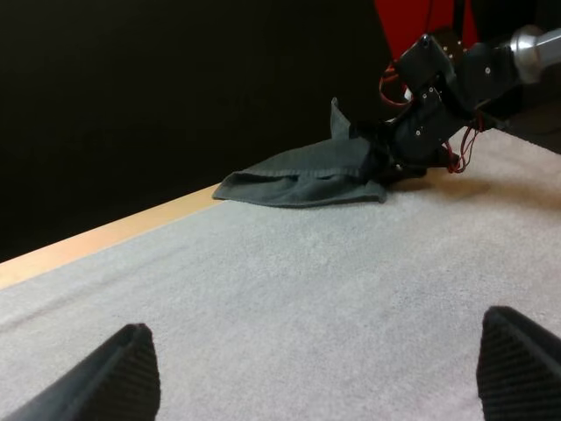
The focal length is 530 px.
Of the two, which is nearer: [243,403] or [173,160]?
[243,403]

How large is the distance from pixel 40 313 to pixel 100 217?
42.1 cm

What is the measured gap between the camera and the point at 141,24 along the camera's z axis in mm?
843

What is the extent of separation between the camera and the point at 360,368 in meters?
0.472

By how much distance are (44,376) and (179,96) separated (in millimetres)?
563

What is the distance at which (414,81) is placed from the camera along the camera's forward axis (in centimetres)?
59.8

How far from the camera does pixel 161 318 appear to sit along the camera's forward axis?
1.778 ft

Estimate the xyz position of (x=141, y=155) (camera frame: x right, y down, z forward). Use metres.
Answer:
(-0.265, -0.113, 0.942)

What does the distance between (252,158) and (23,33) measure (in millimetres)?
435

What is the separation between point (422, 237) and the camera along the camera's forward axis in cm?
63.3

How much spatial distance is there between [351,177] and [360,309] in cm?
25.5

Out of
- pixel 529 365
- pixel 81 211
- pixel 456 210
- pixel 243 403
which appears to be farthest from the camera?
pixel 81 211

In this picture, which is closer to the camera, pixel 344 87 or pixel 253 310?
pixel 253 310

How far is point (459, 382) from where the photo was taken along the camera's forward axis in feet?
1.482

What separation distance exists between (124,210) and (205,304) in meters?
0.482

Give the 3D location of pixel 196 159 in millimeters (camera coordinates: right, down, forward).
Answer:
(-177, -113, 991)

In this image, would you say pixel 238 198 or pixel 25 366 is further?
pixel 238 198

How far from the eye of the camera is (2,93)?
802mm

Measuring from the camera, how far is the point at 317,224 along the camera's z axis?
0.666m

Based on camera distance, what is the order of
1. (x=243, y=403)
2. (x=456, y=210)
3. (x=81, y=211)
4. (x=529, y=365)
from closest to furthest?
1. (x=529, y=365)
2. (x=243, y=403)
3. (x=456, y=210)
4. (x=81, y=211)

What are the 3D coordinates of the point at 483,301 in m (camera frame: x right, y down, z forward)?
(0.190, 0.081, 0.534)

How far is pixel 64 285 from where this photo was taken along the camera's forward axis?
598 millimetres

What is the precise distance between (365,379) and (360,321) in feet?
0.229
